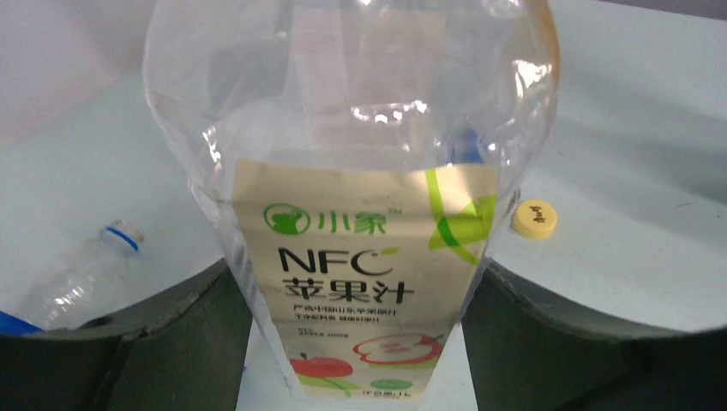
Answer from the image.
The yellowish apple-juice label doesn't move, so does the yellow cap located at (536, 217) have to travel farther from the camera or closer to the camera to get to it? Answer: closer
I'm curious, is the yellow cap located at (536, 217) wider than 5 centimeters? Answer: No.
To reach the yellow cap located at (536, 217), which way would the yellowish apple-juice label need to slide across the image, right or left? Answer: right
